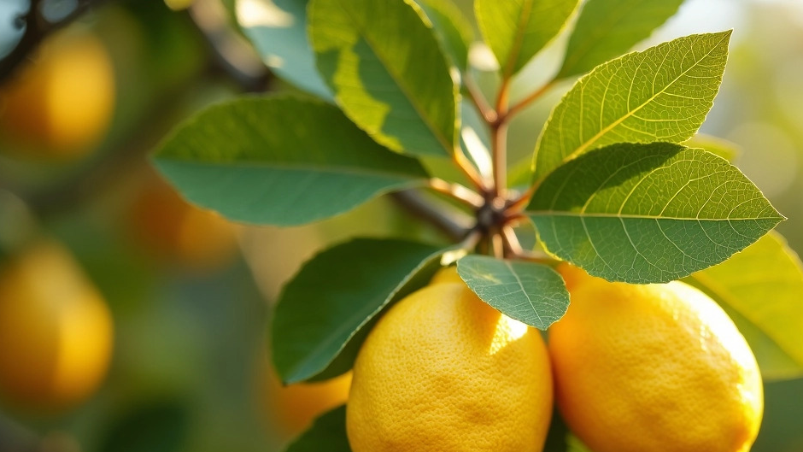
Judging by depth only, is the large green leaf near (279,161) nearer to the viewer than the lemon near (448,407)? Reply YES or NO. NO
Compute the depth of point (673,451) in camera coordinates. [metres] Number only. 0.343
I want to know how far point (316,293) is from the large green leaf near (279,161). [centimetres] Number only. 4.9
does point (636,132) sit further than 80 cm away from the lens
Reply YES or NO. NO
